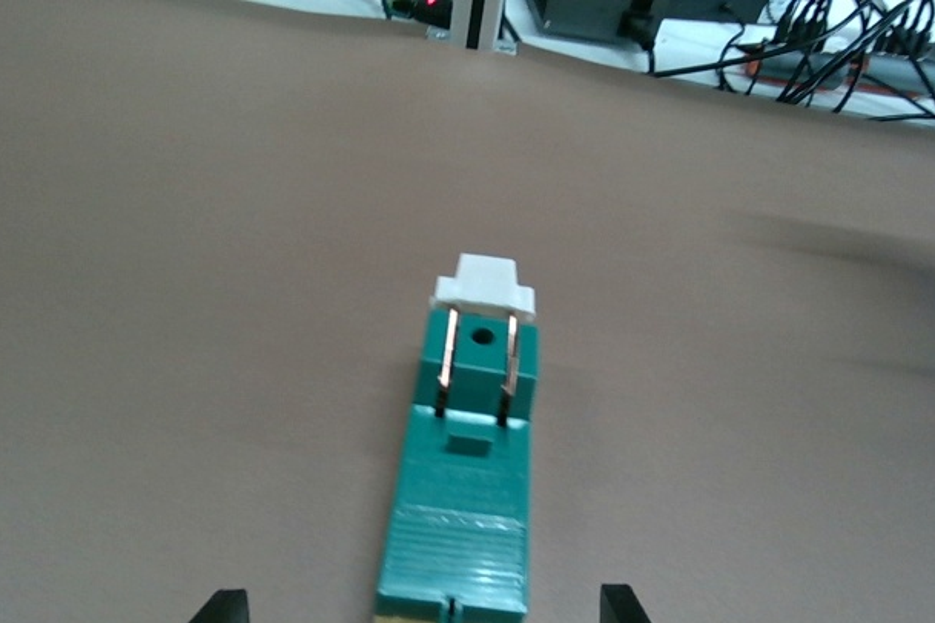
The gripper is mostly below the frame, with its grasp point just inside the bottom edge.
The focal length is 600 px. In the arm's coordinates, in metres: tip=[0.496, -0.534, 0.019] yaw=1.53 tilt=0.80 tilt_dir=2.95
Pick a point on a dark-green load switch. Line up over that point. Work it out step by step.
Dark-green load switch: at (455, 563)
Spot straight below the gripper: (428, 599)
Error right in the image ≈ 0.008 m
Error up in the image ≈ 0.009 m
Image right, in the arm's axes = (cos(yaw), sin(yaw)) = (cos(1.53), sin(1.53)) = (0.041, 0.999)
Image up, in the arm's axes = (-sin(yaw), cos(yaw)) = (-0.999, 0.041)
Move = error right × image right + error up × image up = 0.008 × (0.041, 0.999) + 0.009 × (-0.999, 0.041) = (-0.009, 0.008) m
Goal = tip + move = (0.496, -0.534) + (-0.009, 0.008) = (0.487, -0.526) m
Distance to move = √((-0.009)² + 0.008²) = 0.012 m
Already lined up (within 0.02 m)? 0.012 < 0.02, so yes
